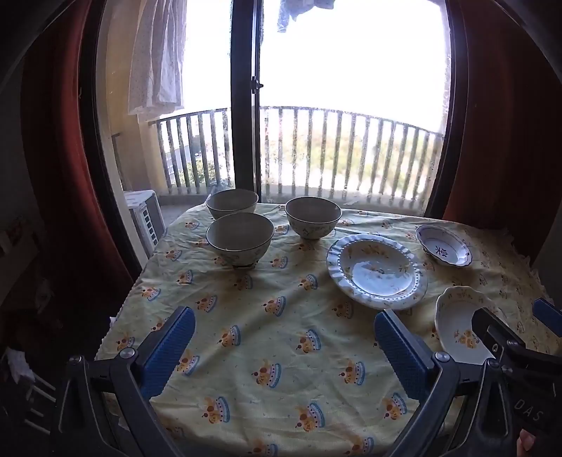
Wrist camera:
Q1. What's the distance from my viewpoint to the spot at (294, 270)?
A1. 41.0 centimetres

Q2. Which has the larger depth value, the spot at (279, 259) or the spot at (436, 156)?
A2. the spot at (436, 156)

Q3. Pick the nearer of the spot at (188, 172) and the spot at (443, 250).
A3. the spot at (443, 250)

